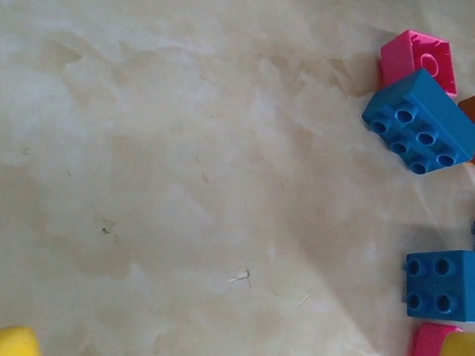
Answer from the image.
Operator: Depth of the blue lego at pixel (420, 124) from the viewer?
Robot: about 19.1 cm
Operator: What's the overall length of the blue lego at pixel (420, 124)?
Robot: about 5.0 cm
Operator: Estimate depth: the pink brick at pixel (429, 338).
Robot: about 18.7 cm
